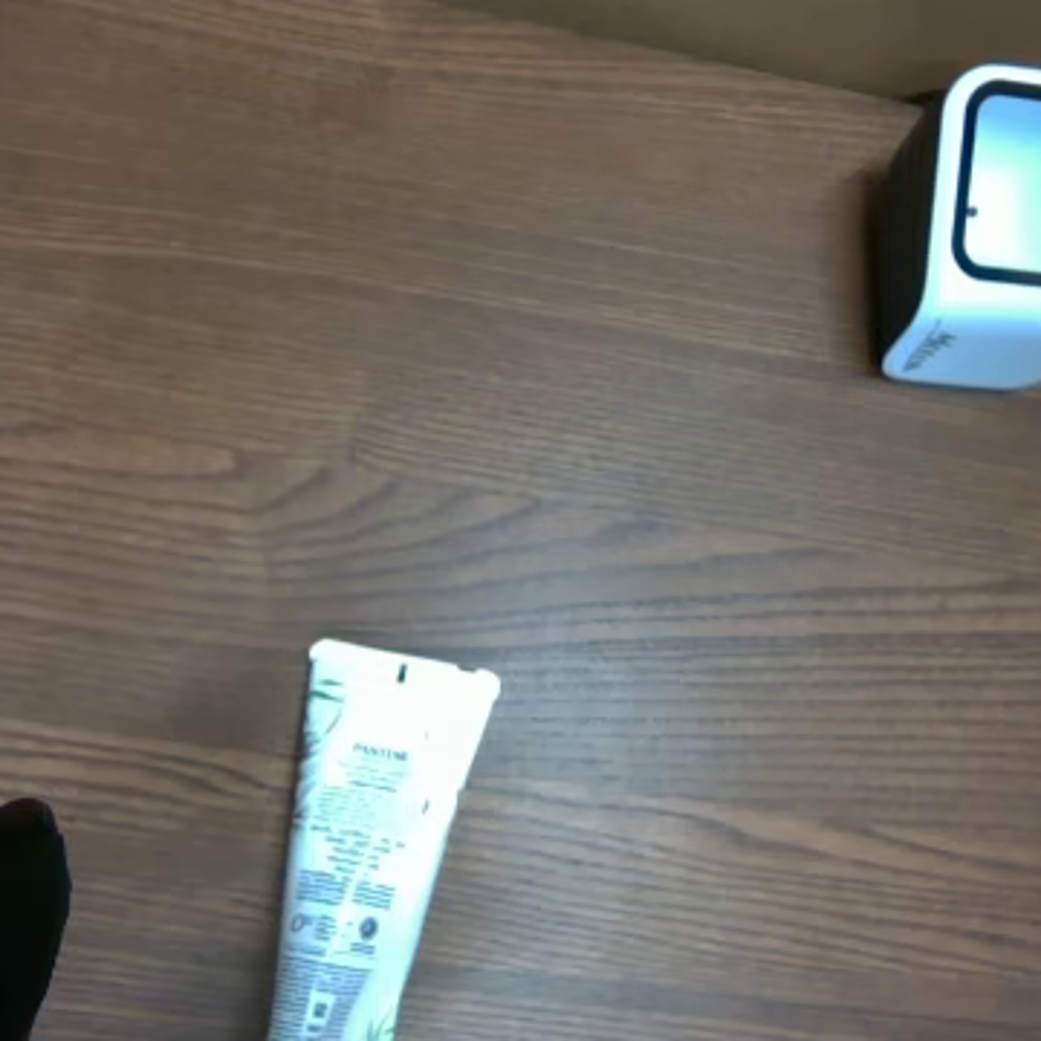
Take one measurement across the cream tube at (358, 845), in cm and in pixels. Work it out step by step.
True span ≈ 5.7 cm
Edges: (290, 838), (442, 855)
Span in the image = √((442 - 290)² + (855 - 838)²) = 153 px
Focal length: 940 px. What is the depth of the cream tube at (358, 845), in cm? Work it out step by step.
Distance from the camera = focal length · true span / span in the image = 940 · 5.7 / 153 = 35.0 cm
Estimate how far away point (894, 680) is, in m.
0.421
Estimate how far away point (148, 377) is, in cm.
40.8
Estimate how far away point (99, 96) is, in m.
0.439
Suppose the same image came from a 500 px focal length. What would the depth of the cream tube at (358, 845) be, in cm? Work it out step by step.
Distance from the camera = focal length · true span / span in the image = 500 · 5.7 / 153 = 18.6 cm
